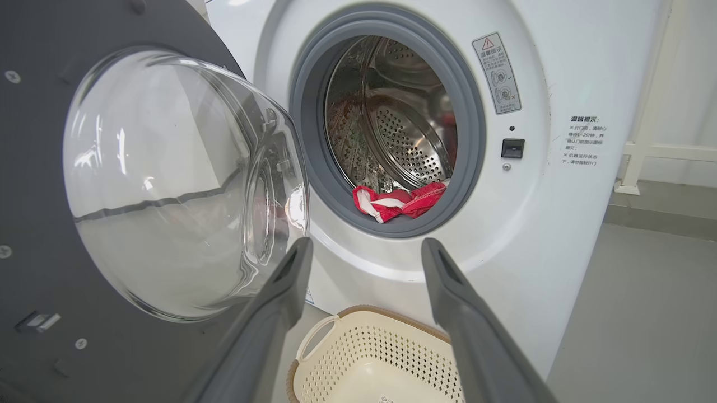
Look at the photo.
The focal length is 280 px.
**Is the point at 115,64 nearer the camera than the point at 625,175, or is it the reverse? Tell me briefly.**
The point at 115,64 is closest.

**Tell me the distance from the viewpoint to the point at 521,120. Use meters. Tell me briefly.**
Approximately 0.291 metres.

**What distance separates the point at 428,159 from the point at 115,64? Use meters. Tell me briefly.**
About 0.676 metres apart.

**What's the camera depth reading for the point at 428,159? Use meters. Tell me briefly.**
Estimated at 0.761 metres.

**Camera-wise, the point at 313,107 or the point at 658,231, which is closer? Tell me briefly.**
Going with the point at 313,107.

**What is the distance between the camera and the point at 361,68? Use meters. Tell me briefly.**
Looks like 0.720 metres.

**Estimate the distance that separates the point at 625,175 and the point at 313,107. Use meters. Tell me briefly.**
Close to 1.137 metres.

